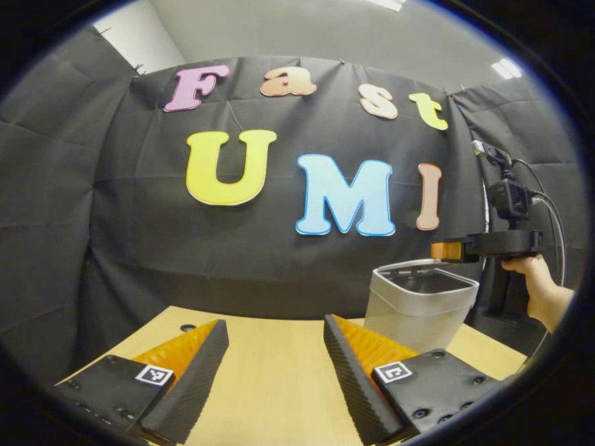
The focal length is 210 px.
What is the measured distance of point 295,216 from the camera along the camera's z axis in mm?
700

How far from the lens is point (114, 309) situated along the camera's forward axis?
62.2 cm

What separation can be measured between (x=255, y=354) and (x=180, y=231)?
0.528 m

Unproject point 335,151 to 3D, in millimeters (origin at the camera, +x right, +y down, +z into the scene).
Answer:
(139, -286, 701)

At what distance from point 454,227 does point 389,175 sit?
394 millimetres

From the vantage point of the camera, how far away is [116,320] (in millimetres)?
617

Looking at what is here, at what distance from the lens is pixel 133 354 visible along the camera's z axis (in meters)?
0.327

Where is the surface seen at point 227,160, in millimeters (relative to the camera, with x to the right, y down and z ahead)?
(-240, -253, 678)

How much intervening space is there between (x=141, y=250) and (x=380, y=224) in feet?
2.947

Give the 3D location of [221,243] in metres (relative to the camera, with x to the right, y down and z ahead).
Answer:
(-0.257, 0.080, 0.678)

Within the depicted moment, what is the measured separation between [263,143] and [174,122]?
40.2 cm

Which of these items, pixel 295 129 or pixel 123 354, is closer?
pixel 123 354

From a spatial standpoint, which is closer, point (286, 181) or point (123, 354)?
point (123, 354)

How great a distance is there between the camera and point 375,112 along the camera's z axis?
2.236 ft

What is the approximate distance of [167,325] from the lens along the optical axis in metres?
0.545

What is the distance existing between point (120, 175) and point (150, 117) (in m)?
0.325

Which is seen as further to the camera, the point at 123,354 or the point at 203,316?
the point at 203,316

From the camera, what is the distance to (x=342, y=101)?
70.6 centimetres

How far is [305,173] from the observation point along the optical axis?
70.3 centimetres

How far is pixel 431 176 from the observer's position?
703 mm

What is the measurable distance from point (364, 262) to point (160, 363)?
725mm
